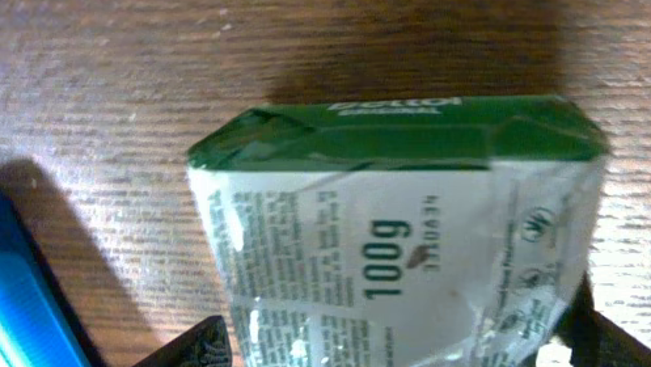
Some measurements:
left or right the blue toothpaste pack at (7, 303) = Left
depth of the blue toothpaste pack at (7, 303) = 3.4 in
